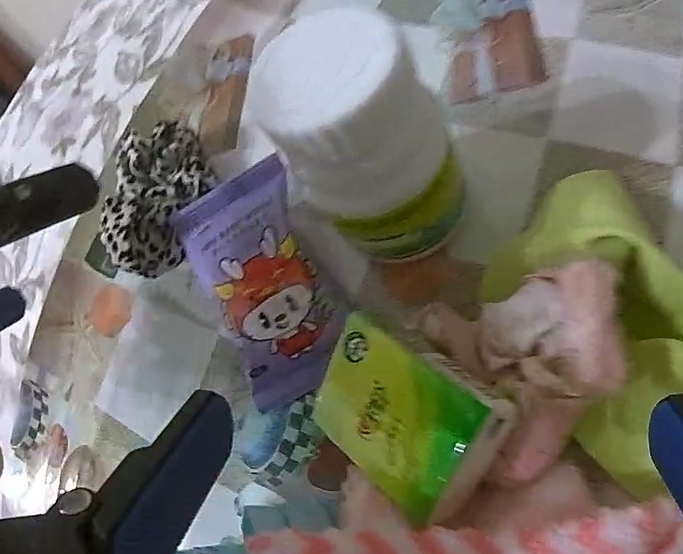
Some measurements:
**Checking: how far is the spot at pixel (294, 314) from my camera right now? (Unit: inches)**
8.4 inches

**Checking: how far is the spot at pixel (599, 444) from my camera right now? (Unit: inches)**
6.3 inches

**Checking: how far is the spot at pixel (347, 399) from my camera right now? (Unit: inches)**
6.9 inches

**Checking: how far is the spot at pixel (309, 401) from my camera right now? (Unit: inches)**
8.6 inches

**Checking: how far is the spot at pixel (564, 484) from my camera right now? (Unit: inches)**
6.1 inches

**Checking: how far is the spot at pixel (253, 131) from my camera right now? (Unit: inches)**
11.2 inches

